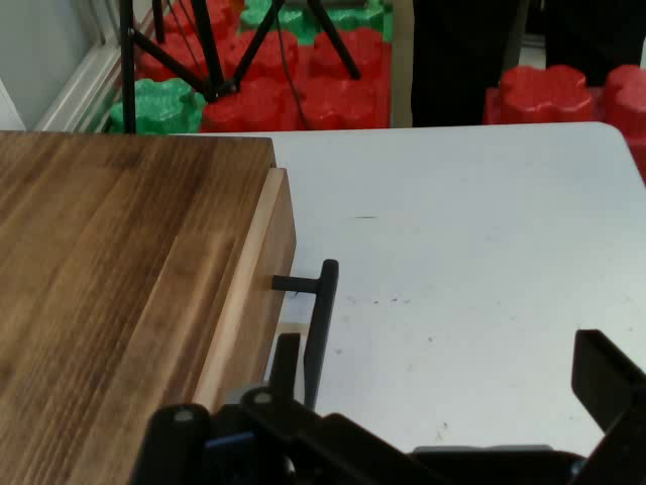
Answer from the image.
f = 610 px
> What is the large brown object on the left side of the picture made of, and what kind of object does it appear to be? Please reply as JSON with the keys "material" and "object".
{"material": "wood", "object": "box-like piece of furniture with a drawer"}
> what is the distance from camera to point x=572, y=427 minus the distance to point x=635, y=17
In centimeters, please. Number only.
-72.9
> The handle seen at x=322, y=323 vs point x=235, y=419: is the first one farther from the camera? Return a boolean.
true
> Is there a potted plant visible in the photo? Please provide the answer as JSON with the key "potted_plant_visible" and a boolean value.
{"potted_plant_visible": false}
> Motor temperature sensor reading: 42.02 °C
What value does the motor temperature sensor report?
42.02 °C
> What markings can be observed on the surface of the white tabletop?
The white tabletop bears several small dark specks and scuff marks.
